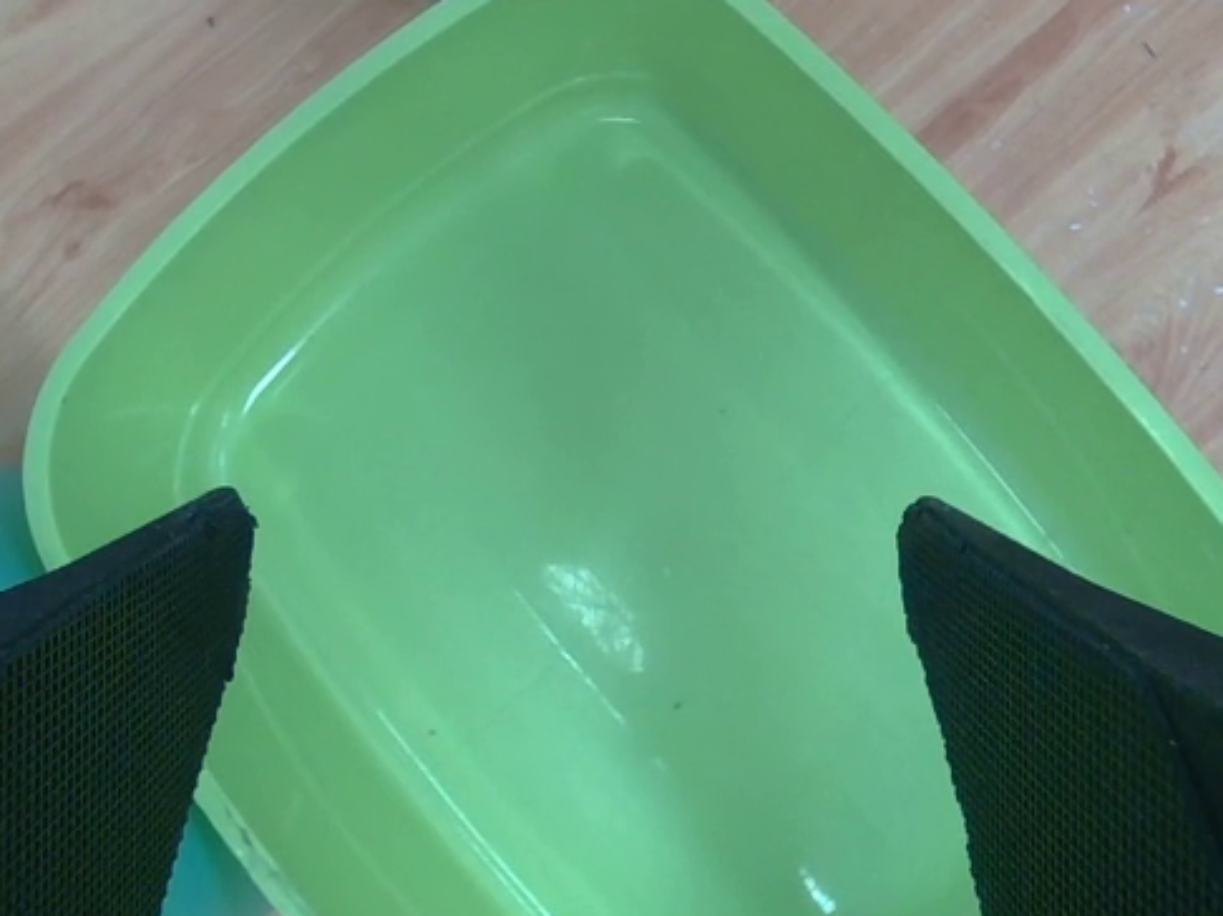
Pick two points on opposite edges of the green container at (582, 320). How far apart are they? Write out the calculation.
Physical size ≈ 28.4 cm
Edges: (235, 846), (1018, 247)
Apparent size = √((1018 − 235)² + (846 − 247)²) = 986 px
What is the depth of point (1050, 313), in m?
0.305
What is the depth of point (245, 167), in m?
0.328
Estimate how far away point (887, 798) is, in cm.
37.5
